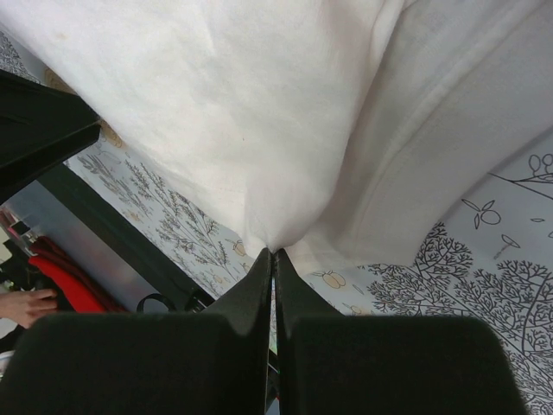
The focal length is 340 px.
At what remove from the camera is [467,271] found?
5.04 inches

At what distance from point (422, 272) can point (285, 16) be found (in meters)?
0.11

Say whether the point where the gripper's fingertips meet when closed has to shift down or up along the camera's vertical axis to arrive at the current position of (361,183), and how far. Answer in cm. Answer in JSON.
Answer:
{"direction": "up", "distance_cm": 3.0}

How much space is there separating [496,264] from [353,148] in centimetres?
6.5

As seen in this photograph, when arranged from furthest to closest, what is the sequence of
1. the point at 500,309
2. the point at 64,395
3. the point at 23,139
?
1. the point at 23,139
2. the point at 500,309
3. the point at 64,395

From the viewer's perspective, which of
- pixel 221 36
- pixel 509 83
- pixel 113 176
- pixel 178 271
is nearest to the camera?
pixel 509 83

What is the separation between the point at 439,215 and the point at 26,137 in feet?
0.66

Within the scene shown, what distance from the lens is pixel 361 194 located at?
133 millimetres

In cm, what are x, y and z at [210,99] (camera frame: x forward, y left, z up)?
(13.1, 2.6, 4.3)

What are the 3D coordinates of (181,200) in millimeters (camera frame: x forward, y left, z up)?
(227, 64, 8)

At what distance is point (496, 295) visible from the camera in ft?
0.42

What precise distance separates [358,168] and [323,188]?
1.5 cm

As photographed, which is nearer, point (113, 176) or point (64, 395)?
point (64, 395)

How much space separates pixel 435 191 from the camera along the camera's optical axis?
114 millimetres

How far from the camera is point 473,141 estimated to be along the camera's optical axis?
98mm

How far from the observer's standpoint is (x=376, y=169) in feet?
0.40

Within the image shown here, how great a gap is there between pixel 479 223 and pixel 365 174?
0.137 feet

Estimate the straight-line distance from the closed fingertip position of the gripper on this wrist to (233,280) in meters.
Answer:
0.12

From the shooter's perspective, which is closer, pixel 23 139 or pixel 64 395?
pixel 64 395

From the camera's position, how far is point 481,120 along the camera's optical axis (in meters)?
0.09

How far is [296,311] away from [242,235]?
90mm

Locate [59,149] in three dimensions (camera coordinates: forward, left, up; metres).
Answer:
(0.212, 0.137, 0.039)

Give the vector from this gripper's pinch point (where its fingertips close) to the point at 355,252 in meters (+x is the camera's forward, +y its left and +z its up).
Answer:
(0.003, -0.037, 0.001)

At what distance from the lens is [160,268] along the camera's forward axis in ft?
1.17

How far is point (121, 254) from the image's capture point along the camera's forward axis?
0.41m

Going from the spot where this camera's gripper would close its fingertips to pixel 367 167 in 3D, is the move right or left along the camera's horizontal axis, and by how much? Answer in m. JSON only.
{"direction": "right", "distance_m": 0.035}

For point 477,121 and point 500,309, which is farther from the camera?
point 500,309
